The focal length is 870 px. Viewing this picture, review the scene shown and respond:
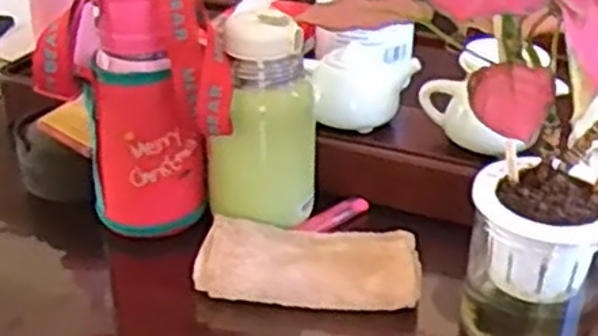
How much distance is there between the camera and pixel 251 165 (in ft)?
2.358

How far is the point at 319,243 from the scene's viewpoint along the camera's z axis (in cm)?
70.4

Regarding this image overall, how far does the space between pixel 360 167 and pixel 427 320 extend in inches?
7.99

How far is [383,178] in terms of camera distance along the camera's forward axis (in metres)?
0.811

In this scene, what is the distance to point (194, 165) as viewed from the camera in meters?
0.742

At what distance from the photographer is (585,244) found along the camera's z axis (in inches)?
22.92

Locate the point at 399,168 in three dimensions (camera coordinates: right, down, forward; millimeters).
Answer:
(94, 1, 813)

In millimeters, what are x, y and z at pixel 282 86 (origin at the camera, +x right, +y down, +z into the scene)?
(-13, -66, 707)

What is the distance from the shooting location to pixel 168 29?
668mm

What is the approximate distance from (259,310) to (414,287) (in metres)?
0.125

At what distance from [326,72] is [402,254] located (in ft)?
0.691

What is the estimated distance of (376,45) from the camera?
0.850m

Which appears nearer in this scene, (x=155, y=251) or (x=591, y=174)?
(x=591, y=174)

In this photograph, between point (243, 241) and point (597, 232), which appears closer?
point (597, 232)

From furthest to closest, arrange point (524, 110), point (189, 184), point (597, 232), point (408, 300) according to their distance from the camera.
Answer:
point (189, 184) → point (408, 300) → point (597, 232) → point (524, 110)

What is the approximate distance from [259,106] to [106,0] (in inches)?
5.53

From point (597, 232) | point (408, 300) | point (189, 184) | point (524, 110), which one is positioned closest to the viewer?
point (524, 110)

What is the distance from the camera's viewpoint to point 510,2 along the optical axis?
0.453 m

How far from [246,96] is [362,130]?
6.31 inches

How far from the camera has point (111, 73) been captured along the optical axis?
26.78 inches

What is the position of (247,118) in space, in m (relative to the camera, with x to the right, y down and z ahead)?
(-0.041, -0.039, 0.699)

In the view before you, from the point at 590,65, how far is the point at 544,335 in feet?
0.775

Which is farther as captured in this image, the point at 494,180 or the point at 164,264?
the point at 164,264
